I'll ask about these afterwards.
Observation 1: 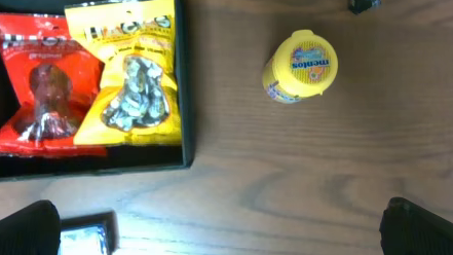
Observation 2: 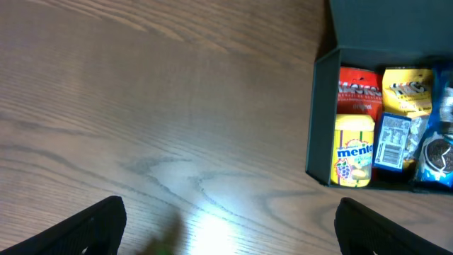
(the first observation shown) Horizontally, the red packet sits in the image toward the left.
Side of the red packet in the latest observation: right.
